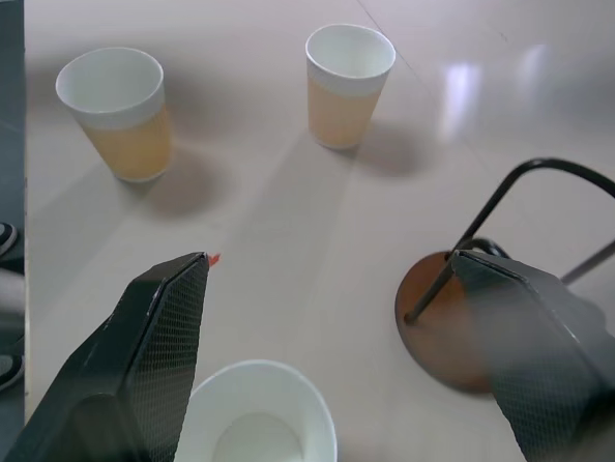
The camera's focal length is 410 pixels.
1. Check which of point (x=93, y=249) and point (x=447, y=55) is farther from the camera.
point (x=447, y=55)
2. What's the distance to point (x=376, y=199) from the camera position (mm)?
349
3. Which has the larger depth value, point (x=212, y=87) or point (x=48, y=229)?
point (x=212, y=87)
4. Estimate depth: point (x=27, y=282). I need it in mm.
284
